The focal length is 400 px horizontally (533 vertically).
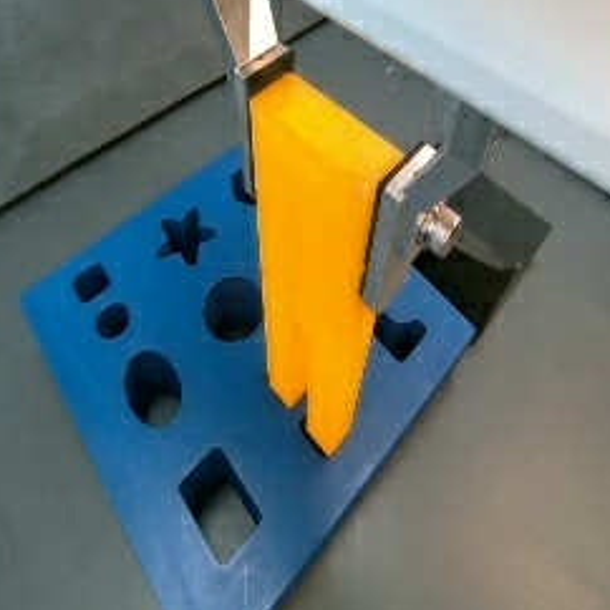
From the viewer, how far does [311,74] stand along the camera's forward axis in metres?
0.49

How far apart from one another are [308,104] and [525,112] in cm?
7.2

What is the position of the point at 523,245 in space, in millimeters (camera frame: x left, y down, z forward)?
(-194, -40, 353)

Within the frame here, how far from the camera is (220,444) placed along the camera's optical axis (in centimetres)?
22.7

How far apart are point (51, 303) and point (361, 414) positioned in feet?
0.71

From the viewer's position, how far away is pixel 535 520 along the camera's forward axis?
0.871 feet

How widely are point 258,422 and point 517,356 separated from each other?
21.9 centimetres

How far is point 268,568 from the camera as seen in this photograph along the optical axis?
201mm

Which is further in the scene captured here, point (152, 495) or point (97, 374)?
point (97, 374)

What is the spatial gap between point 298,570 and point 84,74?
0.40 metres

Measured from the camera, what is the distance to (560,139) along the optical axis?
65mm

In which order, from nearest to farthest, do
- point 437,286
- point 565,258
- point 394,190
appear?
point 394,190 → point 437,286 → point 565,258

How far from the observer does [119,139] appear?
16.50 inches

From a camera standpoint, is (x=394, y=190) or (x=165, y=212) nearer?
(x=394, y=190)

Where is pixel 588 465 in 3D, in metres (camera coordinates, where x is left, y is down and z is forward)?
(-0.202, 0.086, 0.284)

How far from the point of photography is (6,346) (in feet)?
0.99

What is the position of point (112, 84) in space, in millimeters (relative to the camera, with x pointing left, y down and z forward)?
(201, -173, 404)

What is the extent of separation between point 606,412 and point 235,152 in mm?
332

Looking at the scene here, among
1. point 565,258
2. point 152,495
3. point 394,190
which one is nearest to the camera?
point 394,190

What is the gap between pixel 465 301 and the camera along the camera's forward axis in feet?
1.01

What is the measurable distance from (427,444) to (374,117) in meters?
0.29

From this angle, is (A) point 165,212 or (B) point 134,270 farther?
(A) point 165,212

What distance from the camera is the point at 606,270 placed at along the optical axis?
36.7 centimetres
